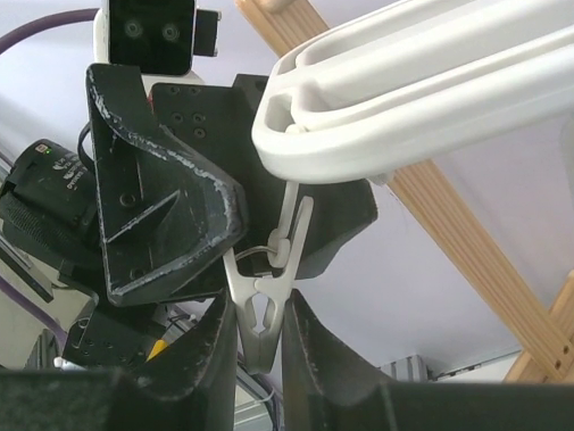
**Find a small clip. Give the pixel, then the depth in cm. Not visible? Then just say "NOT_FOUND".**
(263, 295), 13 cm

